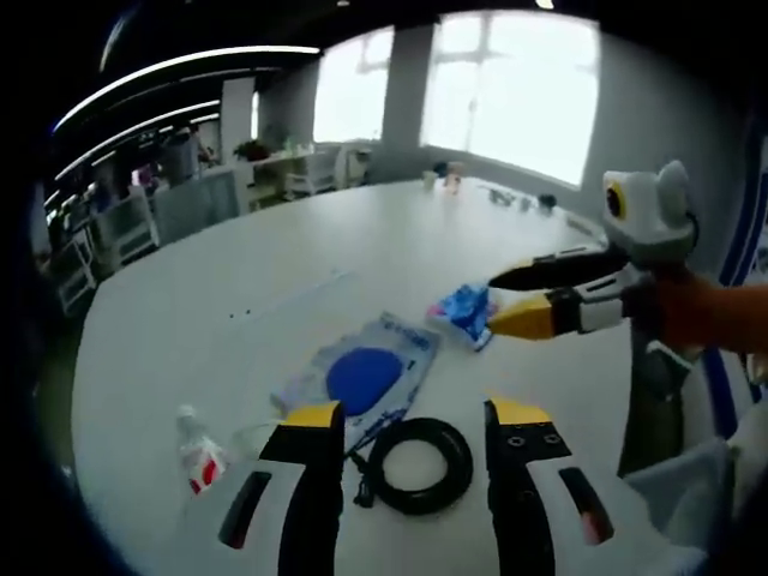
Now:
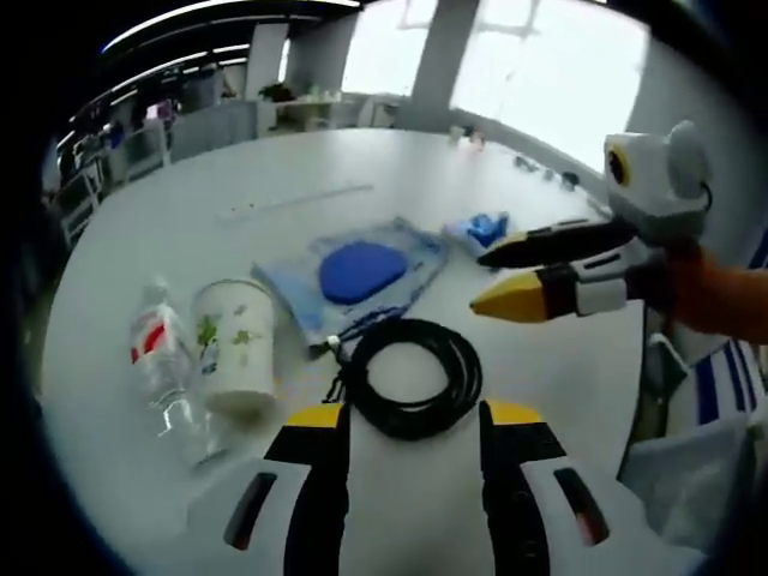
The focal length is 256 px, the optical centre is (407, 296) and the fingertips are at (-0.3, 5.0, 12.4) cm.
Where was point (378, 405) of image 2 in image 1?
[394, 494]
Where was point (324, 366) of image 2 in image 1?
[348, 470]
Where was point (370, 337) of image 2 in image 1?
[380, 443]
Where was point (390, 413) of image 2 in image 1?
[404, 498]
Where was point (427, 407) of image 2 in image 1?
[432, 491]
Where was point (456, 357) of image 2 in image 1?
[451, 443]
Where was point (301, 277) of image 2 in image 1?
[313, 396]
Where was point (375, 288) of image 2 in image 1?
[377, 395]
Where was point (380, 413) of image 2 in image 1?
[396, 501]
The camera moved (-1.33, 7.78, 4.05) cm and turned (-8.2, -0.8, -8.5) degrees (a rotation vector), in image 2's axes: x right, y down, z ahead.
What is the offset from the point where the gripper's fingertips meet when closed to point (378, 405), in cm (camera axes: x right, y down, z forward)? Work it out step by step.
Match in image 1: (394, 494)
Lens distortion: too large to triangulate
Depth ~ 17.1 cm
Right of the camera ~ -2.1 cm
Down from the camera ~ 7.8 cm
Offset = (right, down, depth) - fingertips = (-2.1, 7.8, 17.1) - (-0.3, 5.0, 12.4) = (-1.8, 2.8, 4.7) cm
Between the fingers? no
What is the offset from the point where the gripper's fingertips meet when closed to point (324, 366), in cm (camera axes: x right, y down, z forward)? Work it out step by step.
Match in image 1: (348, 470)
Lens distortion: too large to triangulate
Depth ~ 19.5 cm
Right of the camera ~ -6.8 cm
Down from the camera ~ 5.8 cm
Offset = (right, down, depth) - fingertips = (-6.8, 5.8, 19.5) - (-0.3, 5.0, 12.4) = (-6.5, 0.8, 7.1) cm
Between the fingers? no
